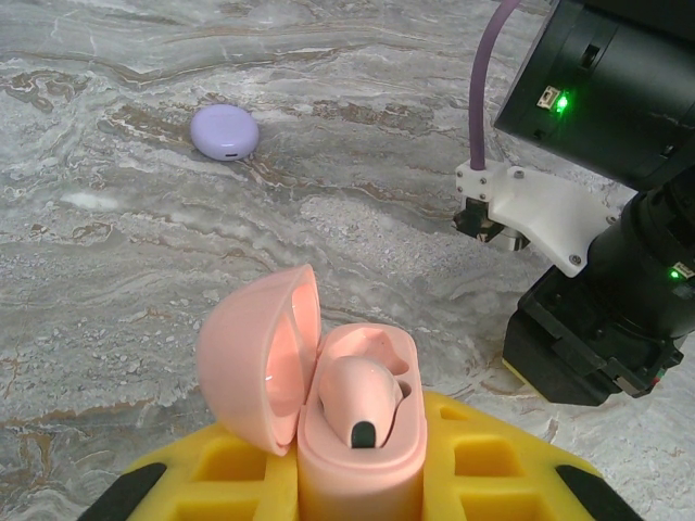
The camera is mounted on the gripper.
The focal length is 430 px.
**Question:** From the camera's view, does putting your hand on the left side of the hollow at x=381, y=351 and pushing move the hollow at x=381, y=351 toward the lid at x=254, y=364?
**Answer:** no

**Question:** Sweeping a vertical line from the image's left edge toward its right, would it reach the hollow at x=381, y=351 before the purple disc at x=226, y=130?
**Answer:** no

**Question:** Would shoving the purple disc at x=226, y=130 rightward bring it closer to the middle of the picture?
**Answer:** yes

